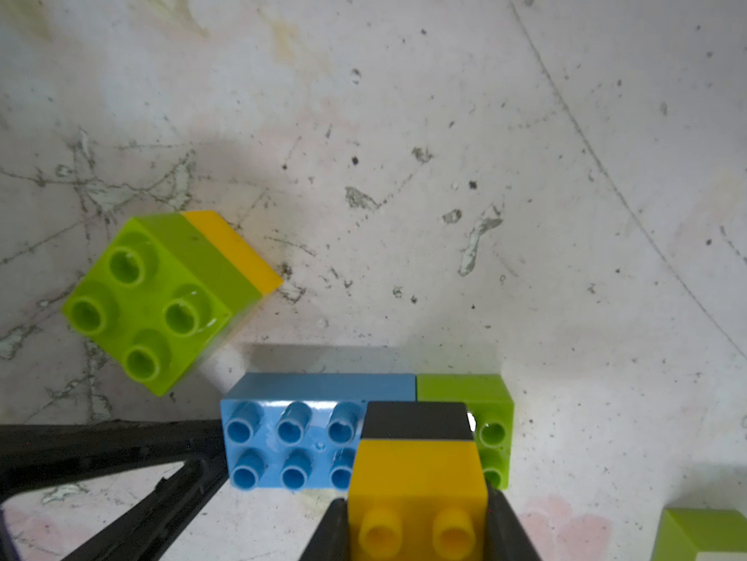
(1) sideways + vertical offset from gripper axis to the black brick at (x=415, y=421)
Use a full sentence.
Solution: To aim the arm at the black brick at (x=415, y=421), jog it 0.001 m right and 0.014 m up.
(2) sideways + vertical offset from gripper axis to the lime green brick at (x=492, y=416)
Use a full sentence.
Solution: To aim the arm at the lime green brick at (x=492, y=416), jog it 0.026 m right and 0.005 m up.
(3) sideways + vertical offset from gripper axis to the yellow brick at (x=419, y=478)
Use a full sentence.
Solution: To aim the arm at the yellow brick at (x=419, y=478), jog it 0.002 m right and 0.016 m up.
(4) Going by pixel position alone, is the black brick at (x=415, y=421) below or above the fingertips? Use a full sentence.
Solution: The black brick at (x=415, y=421) appears above the fingertips in the photo.
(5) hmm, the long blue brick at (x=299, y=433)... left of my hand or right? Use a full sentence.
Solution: The lateral correction needed for the long blue brick at (x=299, y=433) is to the left.
